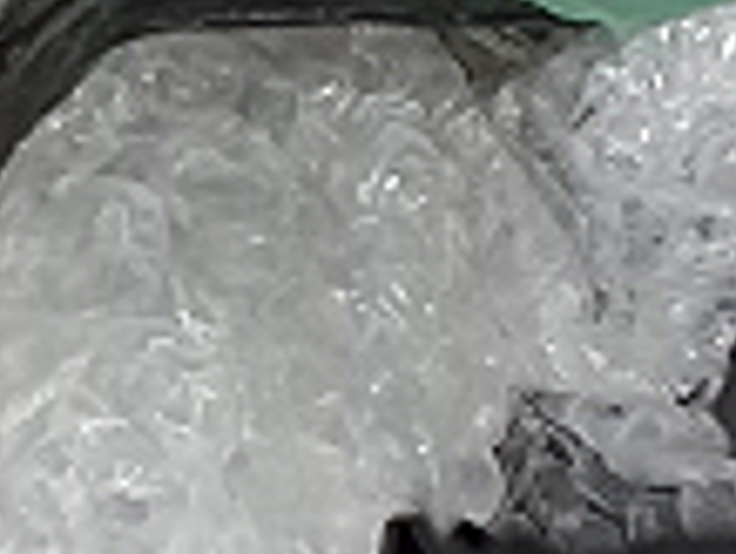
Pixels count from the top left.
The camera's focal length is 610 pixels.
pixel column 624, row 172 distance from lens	20 cm
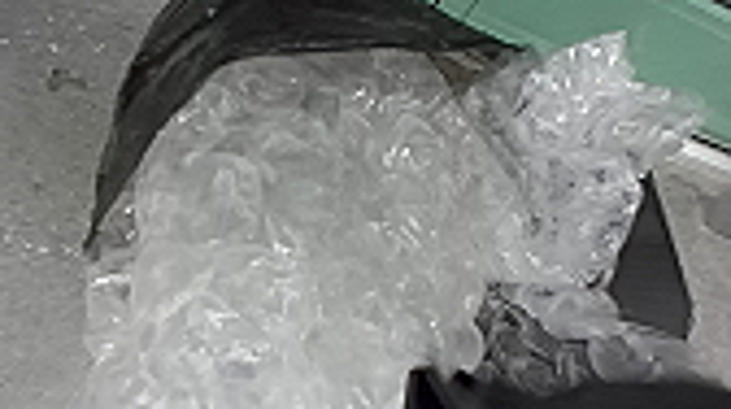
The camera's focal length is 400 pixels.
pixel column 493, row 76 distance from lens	20 cm
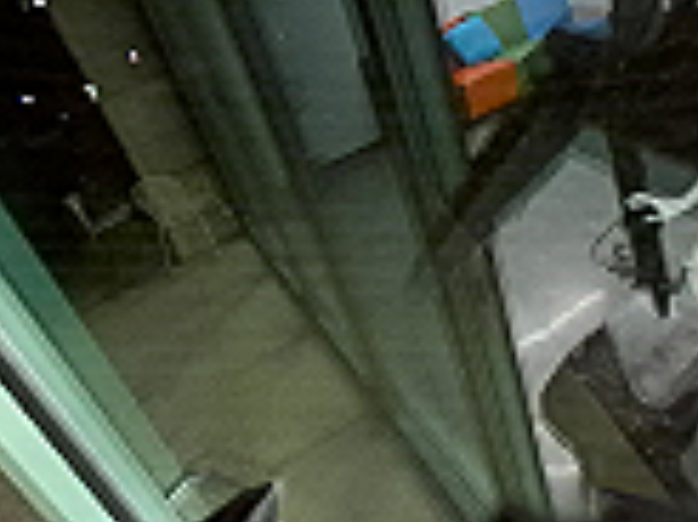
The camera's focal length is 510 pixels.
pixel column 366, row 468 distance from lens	198 cm
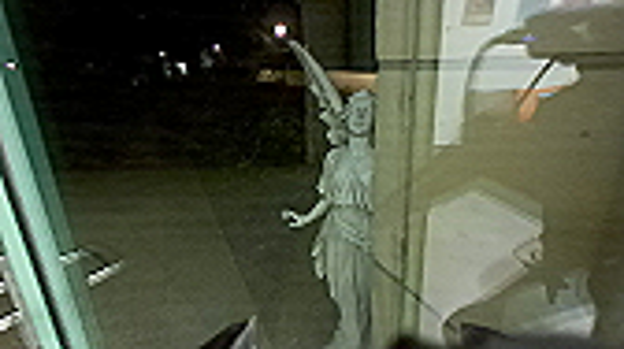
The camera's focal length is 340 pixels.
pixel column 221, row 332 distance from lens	11 cm
